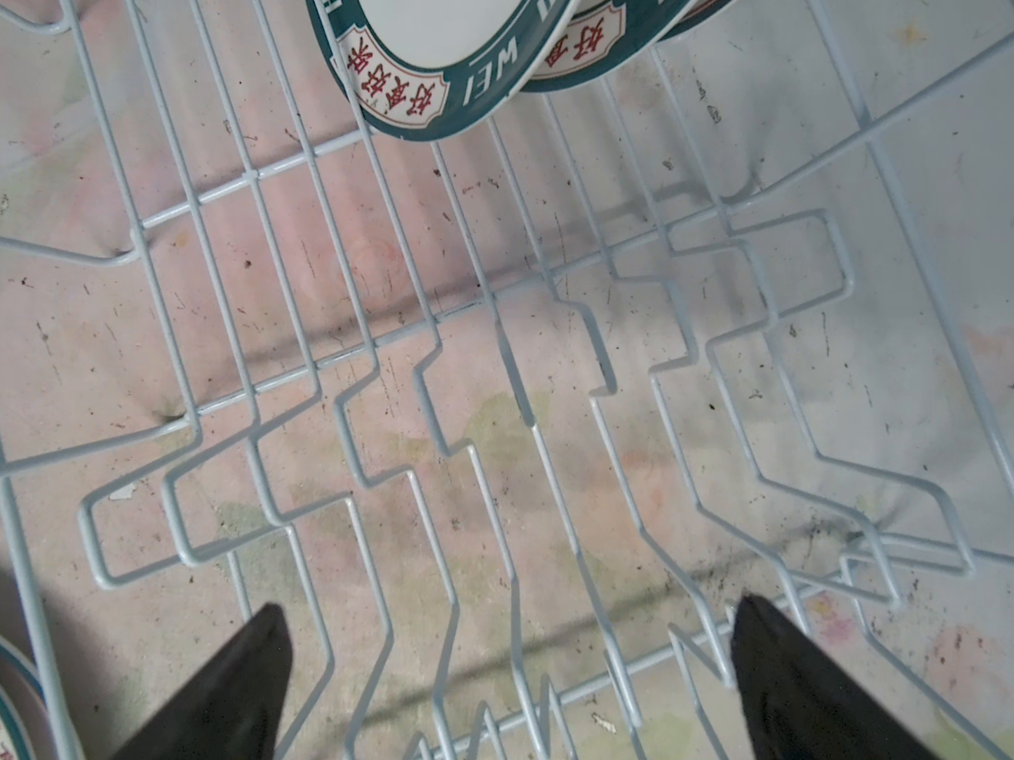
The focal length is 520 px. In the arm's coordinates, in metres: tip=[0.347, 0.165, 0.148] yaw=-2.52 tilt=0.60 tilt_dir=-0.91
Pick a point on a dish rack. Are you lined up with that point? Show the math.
Dish rack: at (726, 224)
Where the gripper would land if lowered vertically: (508, 496)
Offset right in the picture: about 0.094 m
Offset up in the picture: about 0.109 m
Picture right, in the arm's axes = (cos(yaw), sin(yaw)) = (cos(-2.52), sin(-2.52)) = (-0.813, -0.582)
Picture up, in the arm's axes = (-sin(yaw), cos(yaw)) = (0.582, -0.813)
Move = offset right * picture right + offset up * picture up = 0.094 * (-0.813, -0.582) + 0.109 * (0.582, -0.813) = (-0.013, -0.143) m
Goal = tip + move = (0.347, 0.165) + (-0.013, -0.143) = (0.334, 0.022) m
Distance to move = sqrt((-0.013)^2 + (-0.143)^2) = 0.144 m
Lined up (within 0.02 m)? 0.144 >= 0.02, so no
